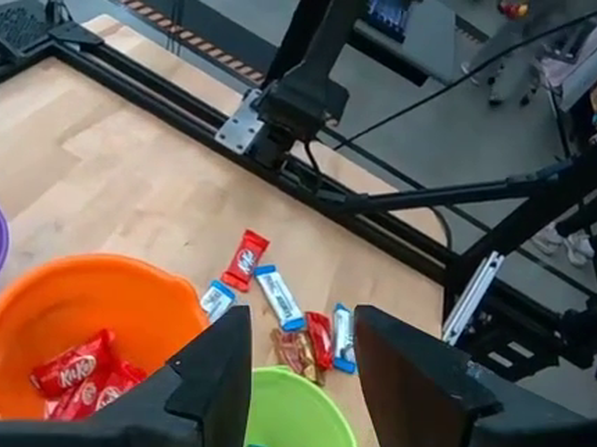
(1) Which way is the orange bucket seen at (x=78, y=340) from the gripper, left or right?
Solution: Left
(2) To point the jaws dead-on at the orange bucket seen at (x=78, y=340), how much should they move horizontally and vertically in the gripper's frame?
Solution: Left 7.1 inches / down 6.4 inches
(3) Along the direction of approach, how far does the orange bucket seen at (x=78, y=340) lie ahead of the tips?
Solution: 10.5 inches
